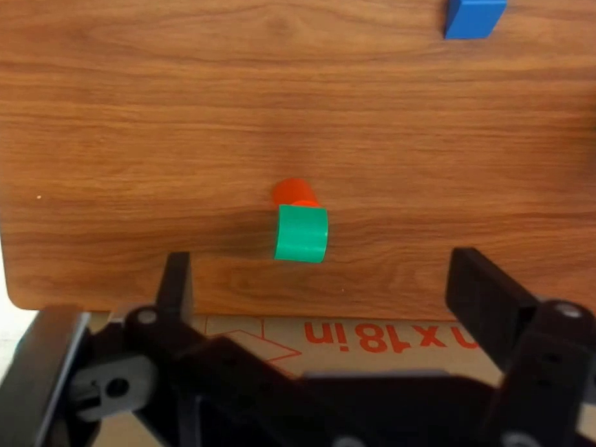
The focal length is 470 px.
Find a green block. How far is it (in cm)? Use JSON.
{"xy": [302, 233], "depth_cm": 27.5}
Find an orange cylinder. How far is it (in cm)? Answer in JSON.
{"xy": [294, 193], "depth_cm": 32.4}
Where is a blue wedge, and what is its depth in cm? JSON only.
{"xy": [475, 8], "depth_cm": 30.0}
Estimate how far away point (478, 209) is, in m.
0.357
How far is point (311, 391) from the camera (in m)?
0.081
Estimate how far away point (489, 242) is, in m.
0.364
